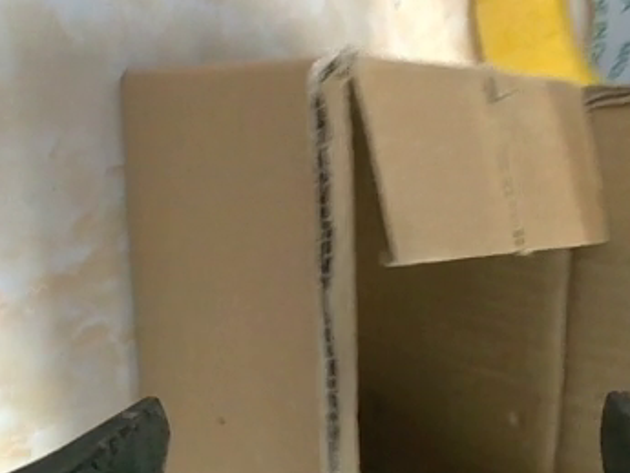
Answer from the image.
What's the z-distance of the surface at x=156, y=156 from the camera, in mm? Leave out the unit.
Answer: 252
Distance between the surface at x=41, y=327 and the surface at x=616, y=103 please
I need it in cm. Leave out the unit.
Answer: 19.5
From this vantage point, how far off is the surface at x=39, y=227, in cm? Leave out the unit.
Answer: 26.4
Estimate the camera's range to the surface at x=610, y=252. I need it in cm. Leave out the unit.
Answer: 23.0
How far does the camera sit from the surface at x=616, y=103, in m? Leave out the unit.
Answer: 0.224
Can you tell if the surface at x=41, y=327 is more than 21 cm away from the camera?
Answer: Yep.
